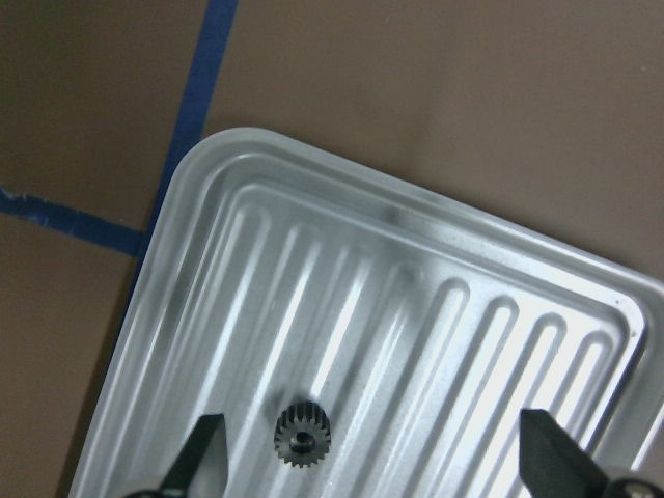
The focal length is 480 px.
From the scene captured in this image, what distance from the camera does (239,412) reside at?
190 millimetres

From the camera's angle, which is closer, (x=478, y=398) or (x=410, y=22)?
(x=410, y=22)

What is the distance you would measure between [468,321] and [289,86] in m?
0.111

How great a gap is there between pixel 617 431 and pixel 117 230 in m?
0.214

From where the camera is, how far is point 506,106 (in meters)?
0.176

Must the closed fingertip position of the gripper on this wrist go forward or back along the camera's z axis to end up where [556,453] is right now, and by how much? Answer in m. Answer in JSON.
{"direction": "back", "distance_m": 0.039}

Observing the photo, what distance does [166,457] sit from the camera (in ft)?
0.630

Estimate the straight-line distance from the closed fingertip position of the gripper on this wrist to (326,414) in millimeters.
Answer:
36

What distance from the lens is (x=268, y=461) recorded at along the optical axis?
0.194 meters

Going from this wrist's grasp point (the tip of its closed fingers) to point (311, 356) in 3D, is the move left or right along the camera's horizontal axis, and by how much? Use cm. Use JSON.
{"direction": "left", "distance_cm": 2.1}

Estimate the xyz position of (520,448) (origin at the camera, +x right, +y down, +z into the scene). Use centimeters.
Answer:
(5.6, 6.2, 14.6)

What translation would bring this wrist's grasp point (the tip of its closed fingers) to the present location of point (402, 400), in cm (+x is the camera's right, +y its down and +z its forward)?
(1.5, 0.2, 3.2)

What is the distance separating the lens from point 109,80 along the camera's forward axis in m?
0.170

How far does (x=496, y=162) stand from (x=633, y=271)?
6.9cm

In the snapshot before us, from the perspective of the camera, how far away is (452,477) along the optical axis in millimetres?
197

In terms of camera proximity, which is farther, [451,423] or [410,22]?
[451,423]

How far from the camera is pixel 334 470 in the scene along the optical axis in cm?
19.5

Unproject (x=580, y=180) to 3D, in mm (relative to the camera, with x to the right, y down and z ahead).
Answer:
(92, -25, 181)

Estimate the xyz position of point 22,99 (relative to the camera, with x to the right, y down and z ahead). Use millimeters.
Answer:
(-113, -53, 171)

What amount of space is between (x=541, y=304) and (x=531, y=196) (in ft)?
0.138

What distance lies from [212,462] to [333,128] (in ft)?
0.381

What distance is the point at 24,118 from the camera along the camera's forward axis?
17.2 centimetres

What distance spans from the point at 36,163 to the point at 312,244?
105mm

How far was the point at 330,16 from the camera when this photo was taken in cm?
17.0
